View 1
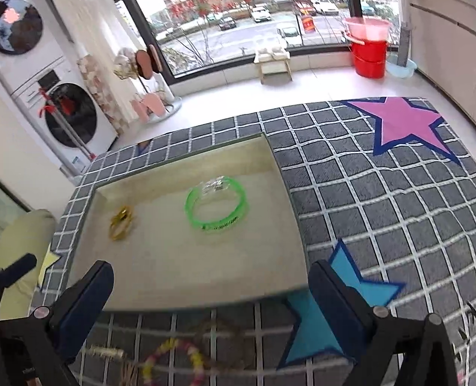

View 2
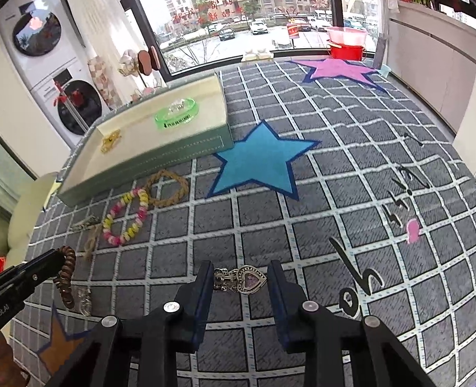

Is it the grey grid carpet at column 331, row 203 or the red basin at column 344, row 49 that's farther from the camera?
I'd go with the red basin.
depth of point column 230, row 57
Its depth is about 175.7 cm.
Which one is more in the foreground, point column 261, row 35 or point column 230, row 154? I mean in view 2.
Point column 230, row 154 is closer.
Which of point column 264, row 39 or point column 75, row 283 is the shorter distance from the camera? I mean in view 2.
point column 75, row 283
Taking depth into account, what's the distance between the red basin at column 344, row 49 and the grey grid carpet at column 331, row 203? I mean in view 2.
It comes to 181.9 cm.
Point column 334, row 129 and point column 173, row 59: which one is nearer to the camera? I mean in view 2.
I'd say point column 334, row 129.
